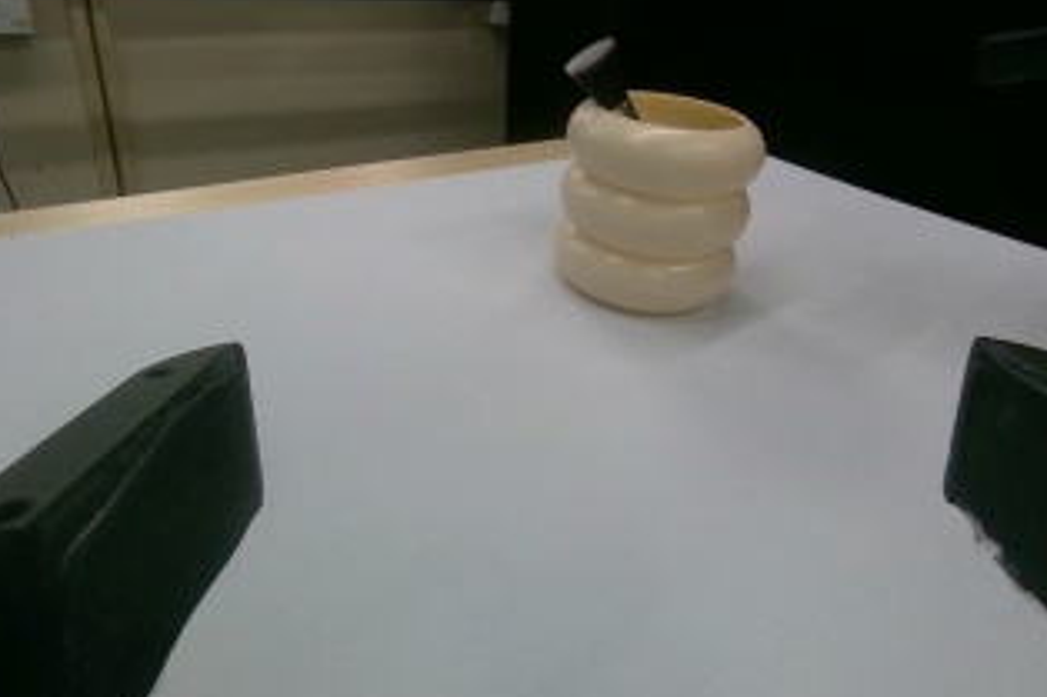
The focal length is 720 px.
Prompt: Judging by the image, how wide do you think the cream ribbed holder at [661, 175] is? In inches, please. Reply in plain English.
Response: A gripper closing on the cream ribbed holder at [661, 175] needs an opening of about 3.8 inches.

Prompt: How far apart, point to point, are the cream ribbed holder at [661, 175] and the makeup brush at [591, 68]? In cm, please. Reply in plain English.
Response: Measured point to point, the cream ribbed holder at [661, 175] and the makeup brush at [591, 68] are 6.3 centimeters apart.

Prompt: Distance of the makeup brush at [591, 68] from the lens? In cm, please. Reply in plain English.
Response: The distance from the camera to the makeup brush at [591, 68] is 34.9 centimeters.

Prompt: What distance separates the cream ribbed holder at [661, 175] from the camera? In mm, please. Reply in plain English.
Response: The estimated depth of the cream ribbed holder at [661, 175] from the camera is 340 millimeters.

